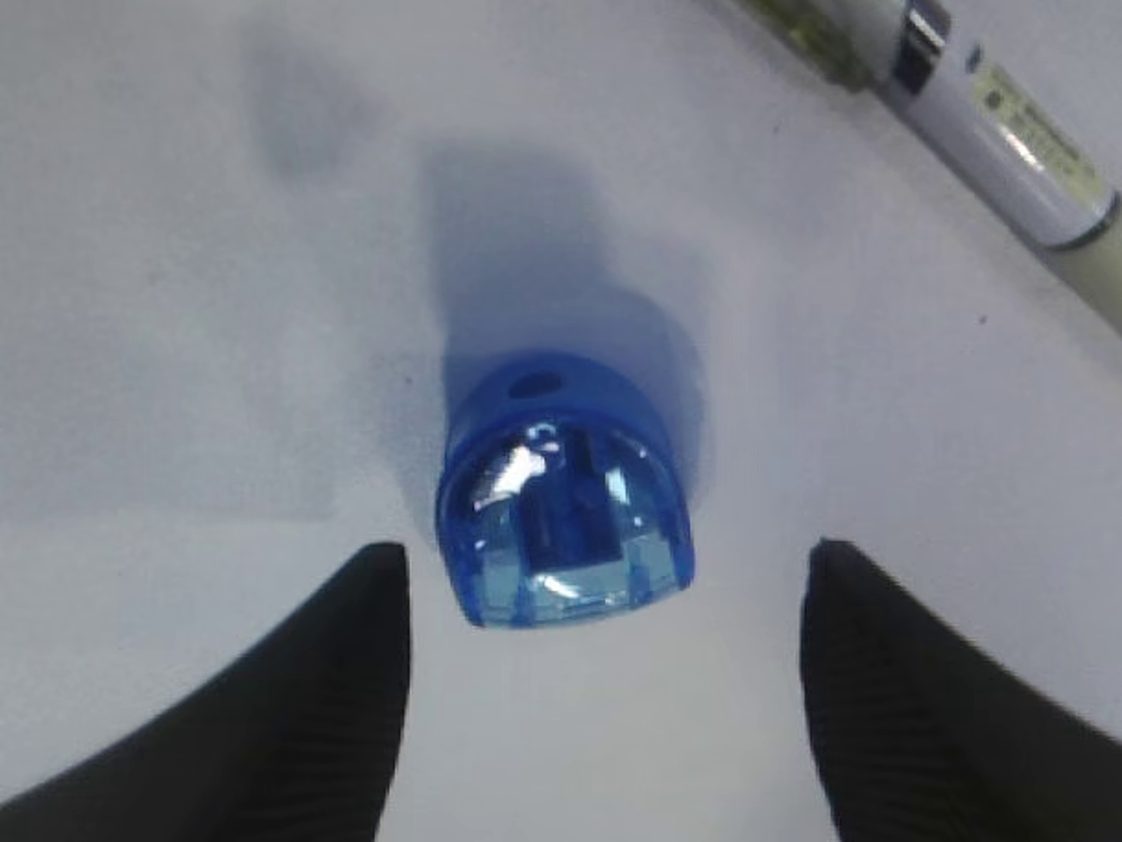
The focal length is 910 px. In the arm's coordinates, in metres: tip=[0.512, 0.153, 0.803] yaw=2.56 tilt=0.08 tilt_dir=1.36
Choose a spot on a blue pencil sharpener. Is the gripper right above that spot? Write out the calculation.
Blue pencil sharpener: pixel (563, 512)
Where the gripper would land: (606, 558)
Gap right in the picture ≈ -0.005 m
Gap up in the picture ≈ 0.008 m
Picture right, in the arm's axes = (cos(yaw), sin(yaw)) = (cos(2.56), sin(2.56)) = (-0.836, 0.549)
Picture up, in the arm's axes = (-sin(yaw), cos(yaw)) = (-0.549, -0.836)
Move = gap right × picture right + gap up × picture up = -0.005 × (-0.836, 0.549) + 0.008 × (-0.549, -0.836) = (0.000, -0.009) m
Target = tip + move = (0.512, 0.153) + (0.000, -0.009) = (0.512, 0.144) m
Length of the move = √(0.000² + (-0.009)²) = 0.009 m
Lined up (within 0.02 m)? 0.009 < 0.02, so yes
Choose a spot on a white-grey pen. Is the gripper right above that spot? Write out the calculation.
White-grey pen: pixel (1008, 133)
Where the gripper would land: (606, 558)
Gap right in the picture ≈ 0.051 m
Gap up in the picture ≈ 0.057 m
Picture right, in the arm's axes = (cos(yaw), sin(yaw)) = (cos(2.56), sin(2.56)) = (-0.836, 0.549)
Picture up, in the arm's axes = (-sin(yaw), cos(yaw)) = (-0.549, -0.836)
Move = gap right × picture right + gap up × picture up = 0.051 × (-0.836, 0.549) + 0.057 × (-0.549, -0.836) = (-0.074, -0.020) m
Target = tip + move = (0.512, 0.153) + (-0.074, -0.020) = (0.438, 0.133) m
Length of the move = √((-0.074)² + (-0.020)²) = 0.077 m
Lined up (within 0.02 m)? 0.077 ≥ 0.02, so no
